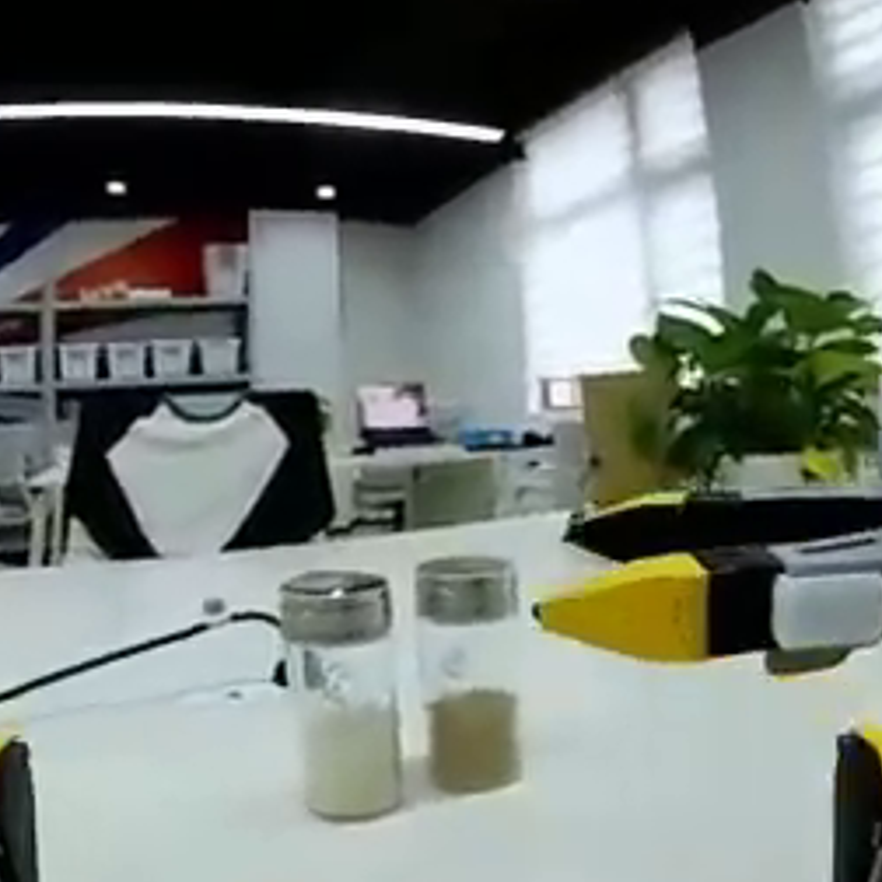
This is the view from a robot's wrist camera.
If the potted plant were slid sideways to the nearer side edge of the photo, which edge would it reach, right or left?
right
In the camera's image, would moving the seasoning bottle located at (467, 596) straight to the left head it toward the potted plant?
no
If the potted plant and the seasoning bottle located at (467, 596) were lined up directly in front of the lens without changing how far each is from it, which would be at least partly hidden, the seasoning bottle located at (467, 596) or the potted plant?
the potted plant
